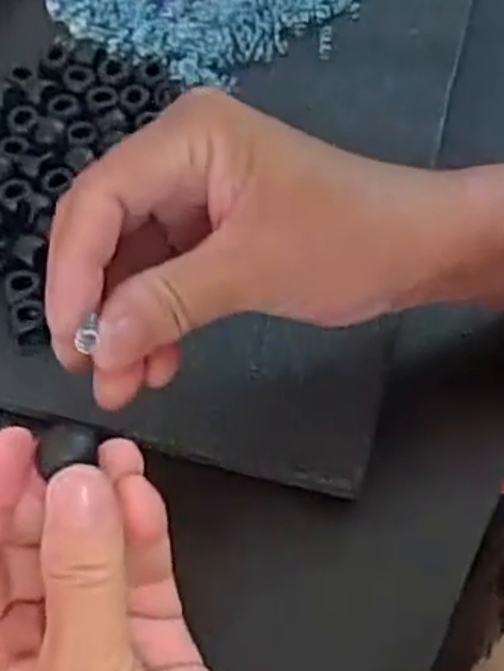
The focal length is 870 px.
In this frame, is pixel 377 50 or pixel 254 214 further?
pixel 377 50

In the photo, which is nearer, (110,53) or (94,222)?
(94,222)

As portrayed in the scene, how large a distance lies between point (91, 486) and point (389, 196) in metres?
0.12

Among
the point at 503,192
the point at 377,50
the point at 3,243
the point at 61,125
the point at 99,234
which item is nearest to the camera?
the point at 99,234

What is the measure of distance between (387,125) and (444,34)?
68 mm

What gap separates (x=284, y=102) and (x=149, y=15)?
89mm

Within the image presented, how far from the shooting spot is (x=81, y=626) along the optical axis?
0.702 feet

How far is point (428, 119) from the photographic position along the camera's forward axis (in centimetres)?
42.1

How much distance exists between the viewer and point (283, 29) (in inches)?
17.29

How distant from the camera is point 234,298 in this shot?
9.94 inches

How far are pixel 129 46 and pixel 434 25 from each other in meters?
0.15

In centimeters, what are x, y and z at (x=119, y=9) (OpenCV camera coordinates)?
(-6.8, -16.6, 44.6)

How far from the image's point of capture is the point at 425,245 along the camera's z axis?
266mm

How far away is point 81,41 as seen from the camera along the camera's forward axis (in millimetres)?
428

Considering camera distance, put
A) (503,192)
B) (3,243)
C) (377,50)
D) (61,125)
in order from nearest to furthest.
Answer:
(503,192) < (3,243) < (61,125) < (377,50)

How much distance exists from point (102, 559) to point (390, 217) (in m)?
0.13

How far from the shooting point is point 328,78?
1.393 ft

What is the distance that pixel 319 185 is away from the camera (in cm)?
25.5

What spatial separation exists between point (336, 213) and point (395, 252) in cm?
2.3

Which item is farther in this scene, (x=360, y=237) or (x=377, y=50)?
(x=377, y=50)

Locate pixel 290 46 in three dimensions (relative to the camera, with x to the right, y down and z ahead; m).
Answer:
(0.019, -0.142, 0.435)

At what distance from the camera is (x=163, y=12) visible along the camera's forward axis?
0.44 meters

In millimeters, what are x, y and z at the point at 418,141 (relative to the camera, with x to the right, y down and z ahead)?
(78, -91, 419)
